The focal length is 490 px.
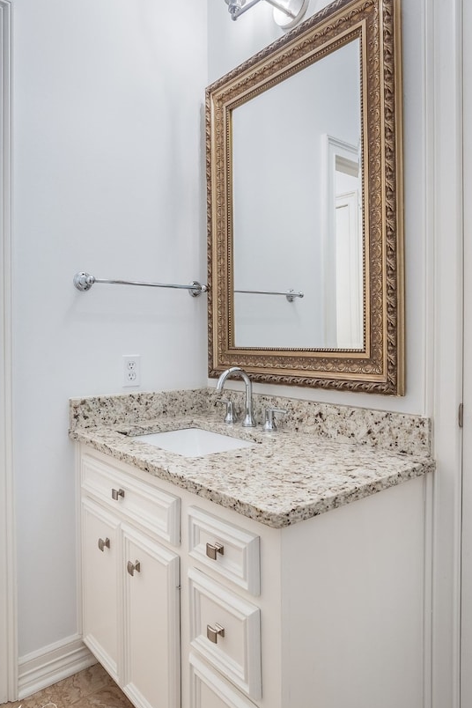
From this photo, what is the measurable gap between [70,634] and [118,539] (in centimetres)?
55

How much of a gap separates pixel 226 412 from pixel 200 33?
1543mm

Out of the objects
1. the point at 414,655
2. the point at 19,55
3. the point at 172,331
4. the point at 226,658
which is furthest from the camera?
the point at 172,331

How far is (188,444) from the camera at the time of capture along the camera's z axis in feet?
5.80

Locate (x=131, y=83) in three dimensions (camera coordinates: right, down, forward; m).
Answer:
(-0.39, -1.01, 1.79)

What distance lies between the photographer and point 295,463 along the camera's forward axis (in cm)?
124

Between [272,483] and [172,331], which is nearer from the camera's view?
[272,483]

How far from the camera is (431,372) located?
1257 millimetres

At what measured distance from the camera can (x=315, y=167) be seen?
60.3 inches

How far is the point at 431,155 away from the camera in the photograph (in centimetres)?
123

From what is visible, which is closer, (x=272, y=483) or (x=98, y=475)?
(x=272, y=483)

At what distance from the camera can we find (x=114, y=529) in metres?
1.50

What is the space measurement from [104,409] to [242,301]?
2.10ft

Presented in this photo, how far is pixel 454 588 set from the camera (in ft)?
4.09

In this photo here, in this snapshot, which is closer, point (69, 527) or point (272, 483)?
point (272, 483)

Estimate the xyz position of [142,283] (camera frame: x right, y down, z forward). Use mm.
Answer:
(-342, -258, 1795)

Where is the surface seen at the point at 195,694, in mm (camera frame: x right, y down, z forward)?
(-90, 772, 1155)

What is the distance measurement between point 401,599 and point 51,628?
118 cm

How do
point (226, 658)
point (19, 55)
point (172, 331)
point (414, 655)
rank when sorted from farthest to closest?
point (172, 331) → point (19, 55) → point (414, 655) → point (226, 658)

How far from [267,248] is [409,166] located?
0.61 meters

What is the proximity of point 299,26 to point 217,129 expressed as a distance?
500 mm

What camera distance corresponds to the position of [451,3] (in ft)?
3.81

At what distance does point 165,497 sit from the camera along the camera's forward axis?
125 centimetres
